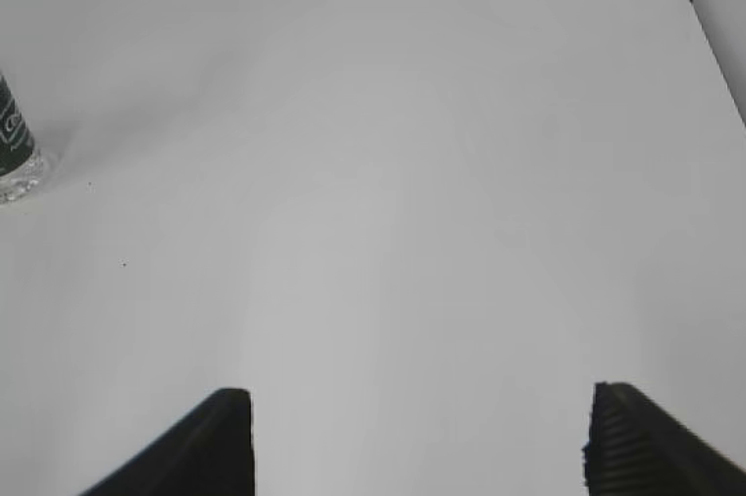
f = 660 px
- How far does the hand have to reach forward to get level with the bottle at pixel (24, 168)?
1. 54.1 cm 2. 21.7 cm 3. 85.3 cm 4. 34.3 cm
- 4
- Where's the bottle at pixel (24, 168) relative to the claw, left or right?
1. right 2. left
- 2
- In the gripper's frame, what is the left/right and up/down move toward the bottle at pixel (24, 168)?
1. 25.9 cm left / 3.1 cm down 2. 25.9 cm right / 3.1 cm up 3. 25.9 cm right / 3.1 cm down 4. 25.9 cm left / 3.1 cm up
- 1
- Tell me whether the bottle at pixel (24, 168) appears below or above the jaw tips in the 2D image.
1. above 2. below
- 1
